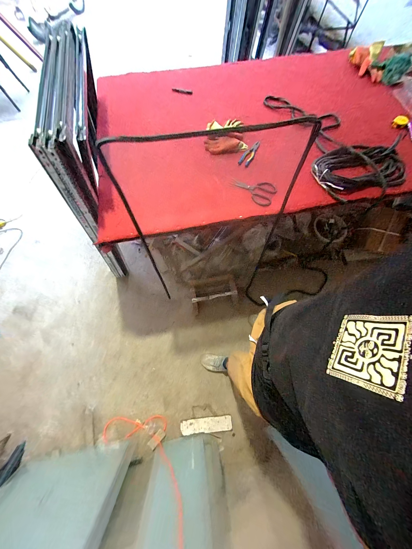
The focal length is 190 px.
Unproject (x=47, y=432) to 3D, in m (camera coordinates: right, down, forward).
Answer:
(-1.103, 1.101, 1.286)

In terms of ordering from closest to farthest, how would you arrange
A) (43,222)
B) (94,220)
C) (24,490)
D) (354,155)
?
(94,220)
(354,155)
(24,490)
(43,222)

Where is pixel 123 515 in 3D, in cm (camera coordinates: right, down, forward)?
(-47.5, 139.0, 106.7)

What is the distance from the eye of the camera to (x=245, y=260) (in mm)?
1594

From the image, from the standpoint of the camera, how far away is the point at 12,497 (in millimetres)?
1241

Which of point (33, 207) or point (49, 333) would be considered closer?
point (49, 333)

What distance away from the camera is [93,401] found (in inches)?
53.10

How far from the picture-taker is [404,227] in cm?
164.7

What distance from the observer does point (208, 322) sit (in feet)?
5.125

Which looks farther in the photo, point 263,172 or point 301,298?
point 301,298

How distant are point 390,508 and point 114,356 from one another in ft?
5.208

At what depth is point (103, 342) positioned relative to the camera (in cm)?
149.6

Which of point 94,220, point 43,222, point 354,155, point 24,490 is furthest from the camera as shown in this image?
point 43,222

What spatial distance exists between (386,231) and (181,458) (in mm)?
2398

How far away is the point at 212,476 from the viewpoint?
1101 millimetres

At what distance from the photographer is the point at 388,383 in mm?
188

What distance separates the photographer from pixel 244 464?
122.0 cm

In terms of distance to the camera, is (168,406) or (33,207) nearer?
(168,406)

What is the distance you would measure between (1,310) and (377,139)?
11.005ft

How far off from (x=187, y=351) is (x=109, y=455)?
830 mm

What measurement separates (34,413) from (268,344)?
6.003 feet

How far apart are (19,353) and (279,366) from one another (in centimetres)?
200.1

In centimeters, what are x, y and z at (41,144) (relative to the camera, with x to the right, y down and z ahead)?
(-51.2, -40.4, 57.7)
